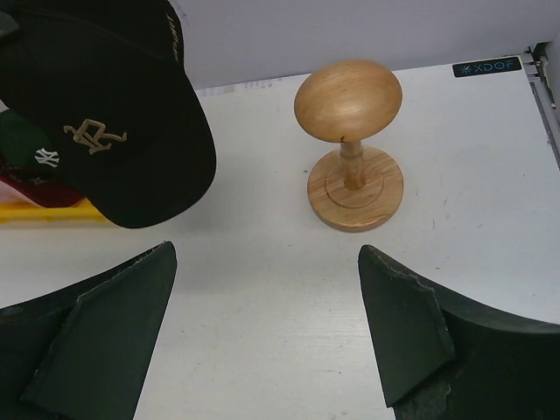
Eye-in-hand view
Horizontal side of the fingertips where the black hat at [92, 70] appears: left
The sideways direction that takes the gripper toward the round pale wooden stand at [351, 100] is right.
